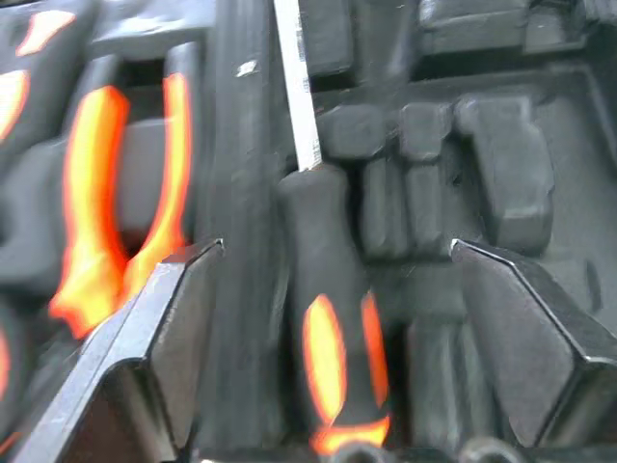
- farther from lens, point column 55, row 171 or point column 243, row 264: point column 55, row 171
- est. distance point column 243, row 264 to point column 312, row 235 (centimeters): 2
- point column 577, row 134 ↔ point column 55, row 171 distance (centimeters): 18
- point column 235, row 210 distance from lens (centimeters): 11
- point column 577, row 134 depth estimate (centimeters): 13
- depth at point column 312, row 235 (centimeters): 11
